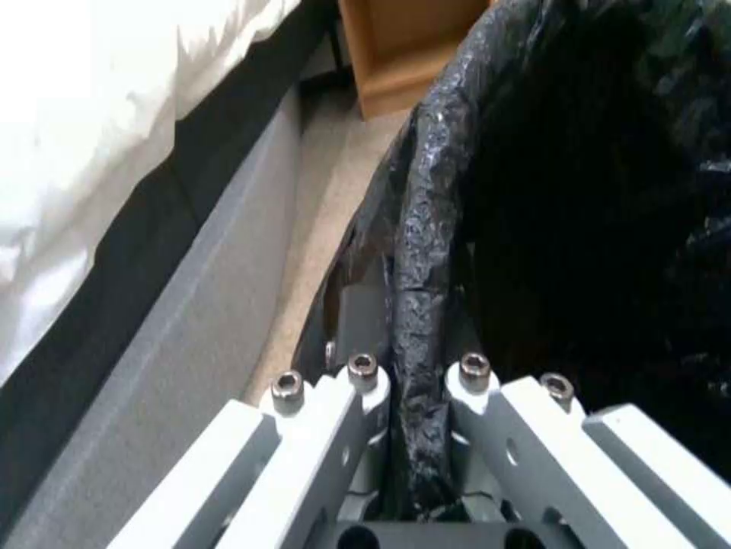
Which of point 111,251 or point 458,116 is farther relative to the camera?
point 111,251

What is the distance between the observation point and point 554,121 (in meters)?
0.16

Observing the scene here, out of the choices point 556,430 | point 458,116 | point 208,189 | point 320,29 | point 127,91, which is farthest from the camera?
point 320,29

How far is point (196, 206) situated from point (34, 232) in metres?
0.24

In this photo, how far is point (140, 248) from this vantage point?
1.415 feet

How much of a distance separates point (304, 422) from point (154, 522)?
2.9 cm

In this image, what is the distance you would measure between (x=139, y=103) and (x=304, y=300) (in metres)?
0.37

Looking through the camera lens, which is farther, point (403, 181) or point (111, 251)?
point (111, 251)

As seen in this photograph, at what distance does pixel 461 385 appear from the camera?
0.09 meters

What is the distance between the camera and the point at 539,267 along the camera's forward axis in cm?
20.3

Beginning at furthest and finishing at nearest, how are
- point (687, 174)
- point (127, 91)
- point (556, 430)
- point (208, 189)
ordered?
point (208, 189) → point (127, 91) → point (687, 174) → point (556, 430)

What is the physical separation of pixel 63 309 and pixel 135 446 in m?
0.13

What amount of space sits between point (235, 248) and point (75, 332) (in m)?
0.24

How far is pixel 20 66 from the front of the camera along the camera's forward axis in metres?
0.28

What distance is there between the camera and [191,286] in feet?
1.56

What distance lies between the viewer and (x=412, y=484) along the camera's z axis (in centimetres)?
9.1

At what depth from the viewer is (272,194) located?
0.70m

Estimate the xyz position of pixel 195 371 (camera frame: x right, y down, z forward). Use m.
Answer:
(-0.223, 0.092, 0.475)

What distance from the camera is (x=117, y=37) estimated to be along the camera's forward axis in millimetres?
355

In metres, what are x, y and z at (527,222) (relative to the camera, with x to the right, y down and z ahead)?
(0.081, -0.021, 0.188)

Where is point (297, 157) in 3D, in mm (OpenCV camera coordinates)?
(-192, -240, 1001)

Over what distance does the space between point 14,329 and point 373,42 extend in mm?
1171

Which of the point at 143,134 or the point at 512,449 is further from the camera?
the point at 143,134
